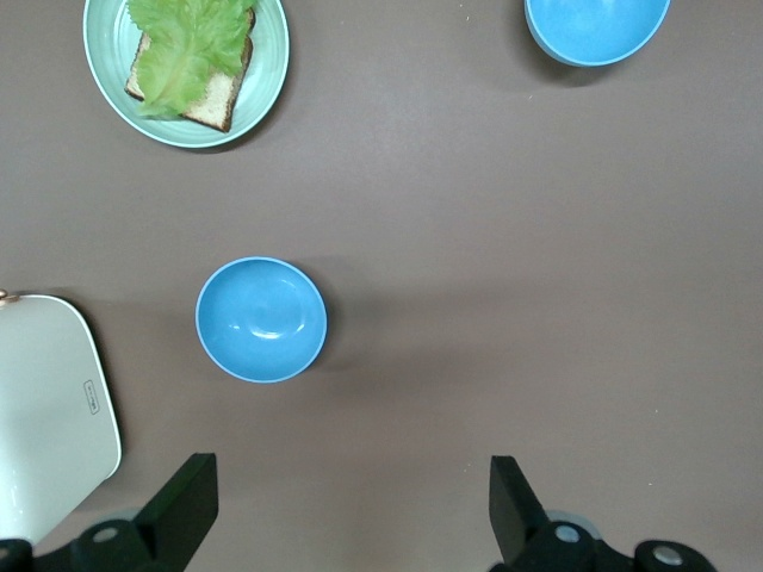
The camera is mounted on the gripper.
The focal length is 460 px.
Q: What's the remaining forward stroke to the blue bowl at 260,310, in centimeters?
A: ~34.5 cm
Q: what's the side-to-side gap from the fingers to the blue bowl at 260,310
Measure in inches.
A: left: 5.0 in
